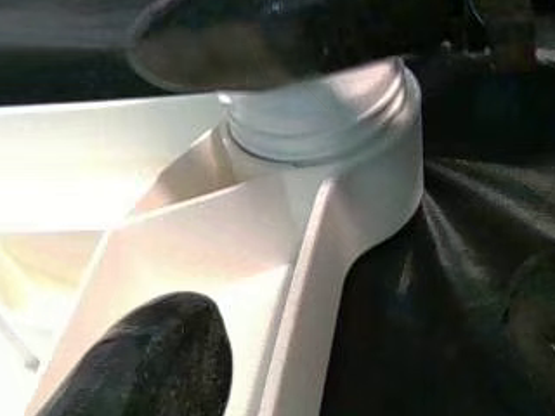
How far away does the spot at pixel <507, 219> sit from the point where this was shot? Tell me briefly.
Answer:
203 millimeters from the camera.
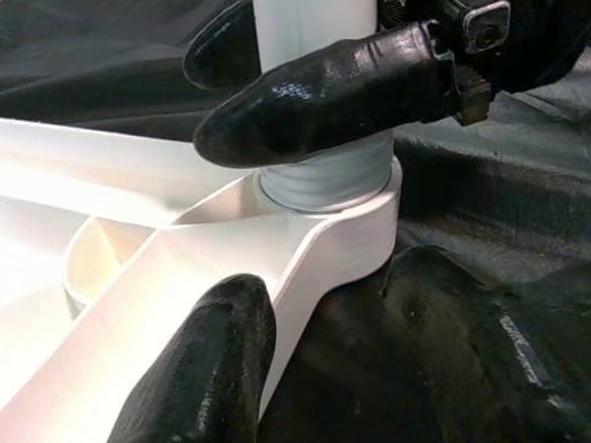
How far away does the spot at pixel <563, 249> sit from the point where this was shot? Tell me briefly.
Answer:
189 millimeters from the camera.
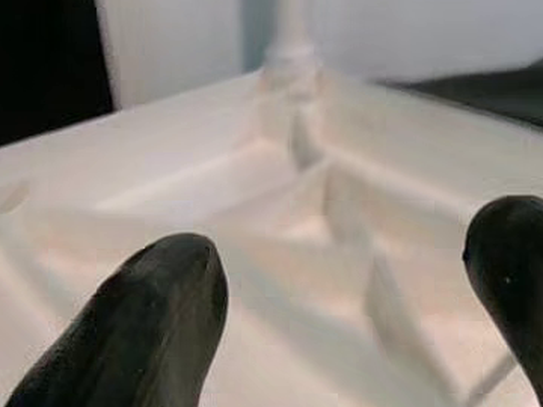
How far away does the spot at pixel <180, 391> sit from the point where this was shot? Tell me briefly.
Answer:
79 millimeters from the camera.
